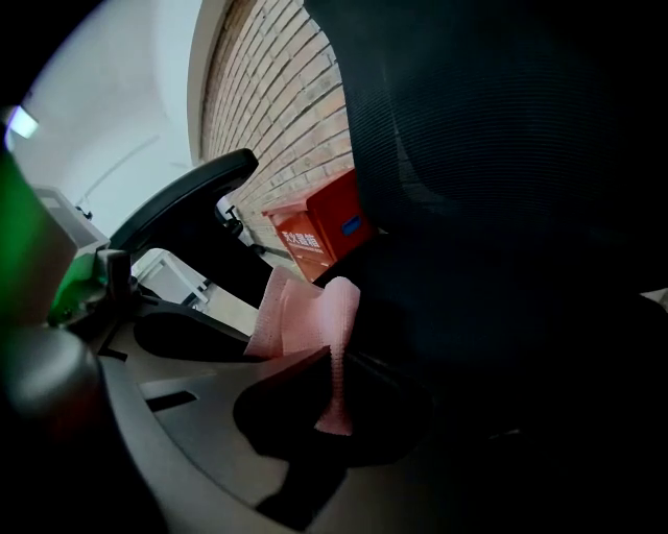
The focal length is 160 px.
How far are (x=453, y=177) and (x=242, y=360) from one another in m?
0.256

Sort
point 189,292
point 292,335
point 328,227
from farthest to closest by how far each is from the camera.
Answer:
1. point 189,292
2. point 328,227
3. point 292,335

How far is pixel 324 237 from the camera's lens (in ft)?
1.311

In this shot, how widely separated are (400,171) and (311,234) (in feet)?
0.938

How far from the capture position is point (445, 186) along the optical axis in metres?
0.145

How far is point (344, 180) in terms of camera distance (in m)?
0.380

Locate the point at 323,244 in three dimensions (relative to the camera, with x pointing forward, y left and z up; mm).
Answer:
(415, 33, 62)

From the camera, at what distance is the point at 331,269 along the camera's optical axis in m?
0.224

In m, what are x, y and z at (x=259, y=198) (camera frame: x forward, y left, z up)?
(1.026, 0.552, 0.502)

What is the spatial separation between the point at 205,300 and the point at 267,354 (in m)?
2.094

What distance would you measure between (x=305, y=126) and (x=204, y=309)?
1.991 m

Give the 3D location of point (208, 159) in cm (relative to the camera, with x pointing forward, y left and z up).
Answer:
(126.1, 142.0, 121.5)

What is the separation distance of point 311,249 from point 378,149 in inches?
14.21

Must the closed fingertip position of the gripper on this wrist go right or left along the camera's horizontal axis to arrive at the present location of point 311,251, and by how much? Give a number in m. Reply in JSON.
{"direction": "left", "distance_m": 0.071}

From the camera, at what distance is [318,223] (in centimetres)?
37.3

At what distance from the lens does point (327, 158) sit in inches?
17.75

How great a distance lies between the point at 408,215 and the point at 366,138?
0.115 metres

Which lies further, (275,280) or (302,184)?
(302,184)

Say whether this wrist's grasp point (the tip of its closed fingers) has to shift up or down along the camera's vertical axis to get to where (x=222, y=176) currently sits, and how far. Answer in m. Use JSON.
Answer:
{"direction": "up", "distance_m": 0.138}

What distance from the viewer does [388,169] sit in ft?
0.574

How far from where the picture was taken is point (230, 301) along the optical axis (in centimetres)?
133.2

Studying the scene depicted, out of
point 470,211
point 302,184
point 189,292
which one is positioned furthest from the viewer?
point 189,292

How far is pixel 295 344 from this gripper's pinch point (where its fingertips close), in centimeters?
2.8

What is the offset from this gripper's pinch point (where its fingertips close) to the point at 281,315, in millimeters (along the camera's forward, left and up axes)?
(12, 36, 15)

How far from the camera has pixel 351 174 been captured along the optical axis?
1.272ft

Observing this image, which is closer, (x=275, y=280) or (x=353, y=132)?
(x=275, y=280)

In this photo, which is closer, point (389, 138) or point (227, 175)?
point (227, 175)
